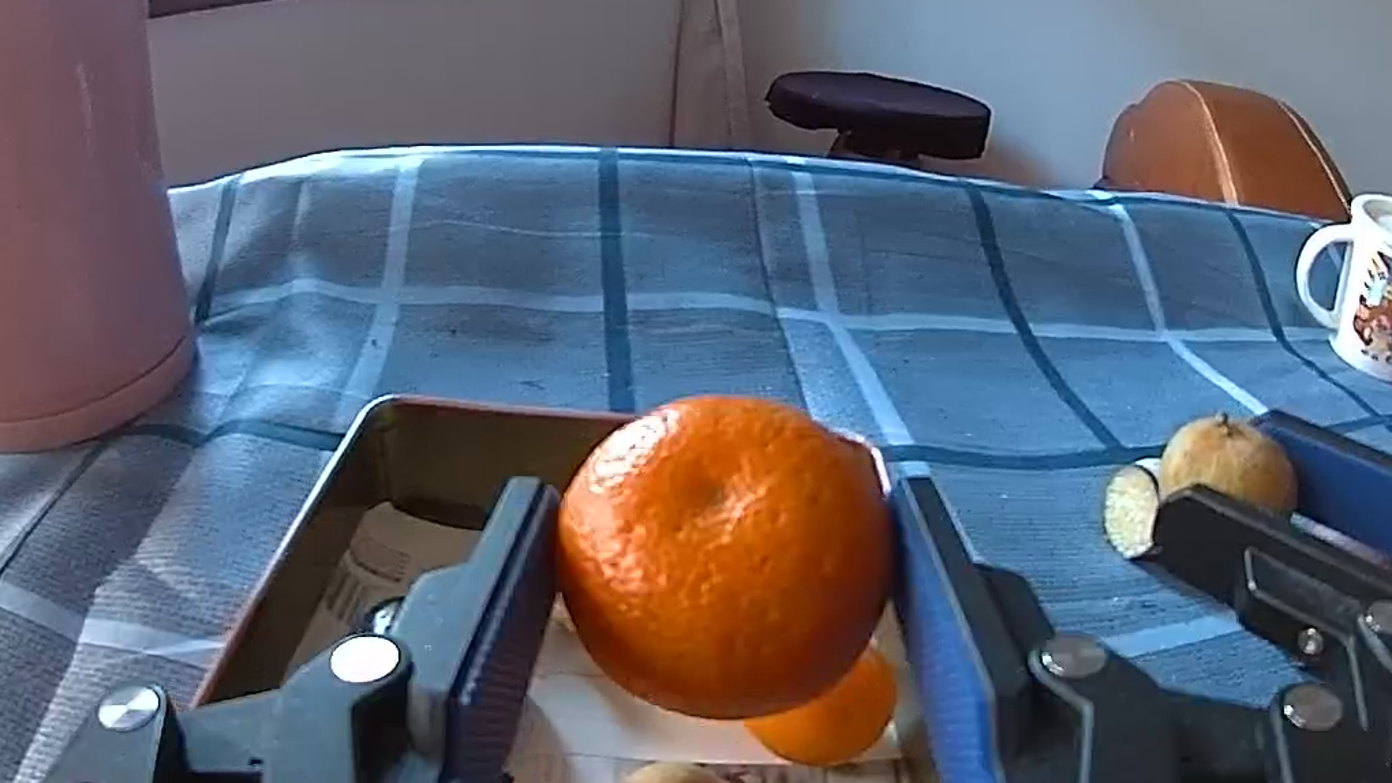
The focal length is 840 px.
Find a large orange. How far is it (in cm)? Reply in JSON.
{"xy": [726, 555], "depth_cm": 9.8}
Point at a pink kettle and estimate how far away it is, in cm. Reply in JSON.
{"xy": [19, 145], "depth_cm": 21.9}
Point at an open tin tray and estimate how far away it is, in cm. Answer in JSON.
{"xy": [419, 445], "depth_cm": 23.7}
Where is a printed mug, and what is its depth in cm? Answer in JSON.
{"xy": [1387, 300], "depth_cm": 39.3}
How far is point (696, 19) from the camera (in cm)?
238.7
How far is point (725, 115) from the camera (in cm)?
247.0
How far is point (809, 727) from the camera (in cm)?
16.3
